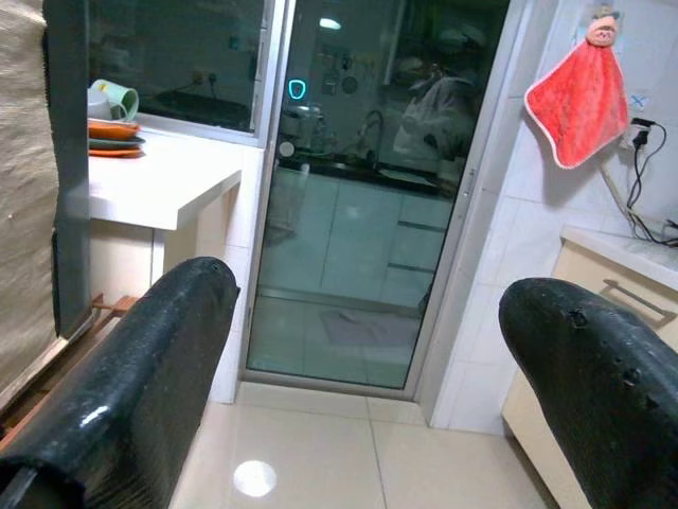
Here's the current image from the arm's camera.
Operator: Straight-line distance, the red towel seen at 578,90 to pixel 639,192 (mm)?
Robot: It's about 333 mm.
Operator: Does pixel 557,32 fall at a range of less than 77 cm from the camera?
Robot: no
